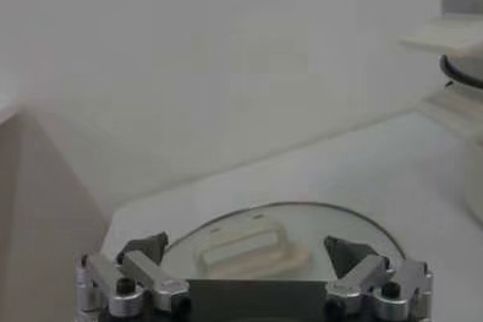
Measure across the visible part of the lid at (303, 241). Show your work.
True size ≈ 23.9 cm
Opposite edges: (177, 241), (394, 241)
Size in the image = 394 - 177 = 217 px
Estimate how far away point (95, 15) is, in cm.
54.1
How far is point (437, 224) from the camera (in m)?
0.385
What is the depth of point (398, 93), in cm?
62.0
